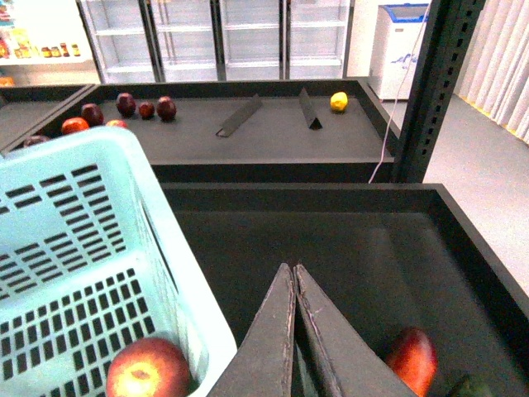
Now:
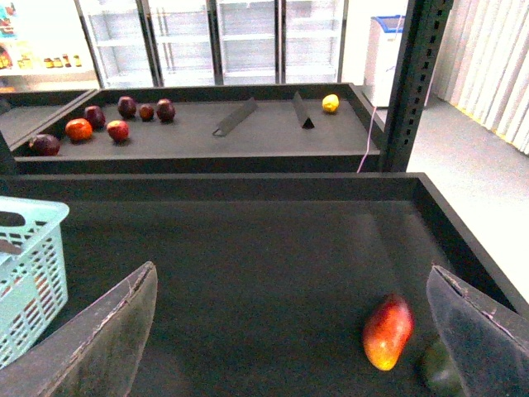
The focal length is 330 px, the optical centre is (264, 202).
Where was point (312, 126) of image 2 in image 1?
[320, 127]
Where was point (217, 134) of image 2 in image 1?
[221, 135]
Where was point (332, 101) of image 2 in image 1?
[341, 99]
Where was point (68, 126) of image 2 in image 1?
[64, 126]
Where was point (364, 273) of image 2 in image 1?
[380, 298]
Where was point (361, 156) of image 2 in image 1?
[375, 164]
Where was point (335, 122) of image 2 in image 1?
[344, 122]
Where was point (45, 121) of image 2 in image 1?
[41, 119]
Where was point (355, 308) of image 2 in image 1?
[371, 340]
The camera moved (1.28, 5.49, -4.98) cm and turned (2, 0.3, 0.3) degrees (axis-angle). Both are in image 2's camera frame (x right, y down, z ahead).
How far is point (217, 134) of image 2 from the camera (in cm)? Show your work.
Same point in image 1: (221, 135)
Lens distortion: small
Without the rotation = (221, 135) rotated by (-2, -0.3, -0.3) degrees = (219, 147)
Shift in y = 147 − 134 = 13 px
Pixels from centre = 147 − 202 = -55 px
Depth = (focal length × move down − pixels from centre × move ahead) / shift = (330 × 5.49 − (-55) × (-4.98)) / 13 = (1811.7 − 273.9) / 13 = 1537.8 / 13 = 118.3 cm
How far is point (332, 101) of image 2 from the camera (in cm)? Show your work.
Same point in image 1: (341, 99)
Lens distortion: small
Without the rotation = (341, 99) rotated by (-2, -0.3, -0.3) degrees = (338, 111)
Shift in y = 111 − 101 = 10 px
Pixels from centre = 111 − 202 = -91 px
Depth = (focal length × move down − pixels from centre × move ahead) / shift = (330 × 5.49 − (-91) × (-4.98)) / 10 = (1811.7 − 453.18) / 10 = 1358.52 / 10 = 135.9 cm
